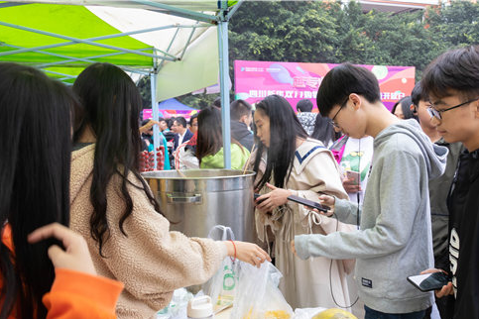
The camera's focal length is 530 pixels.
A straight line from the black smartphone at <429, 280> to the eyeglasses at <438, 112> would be fifty-one centimetres long.
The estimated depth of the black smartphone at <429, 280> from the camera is one hundred sixty centimetres.
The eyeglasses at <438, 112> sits one hundred fifty-six centimetres from the camera.
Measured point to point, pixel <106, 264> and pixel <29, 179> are forty-three centimetres apart.
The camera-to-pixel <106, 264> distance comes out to one hundred forty centimetres.
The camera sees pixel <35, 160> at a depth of one hundred four centimetres.
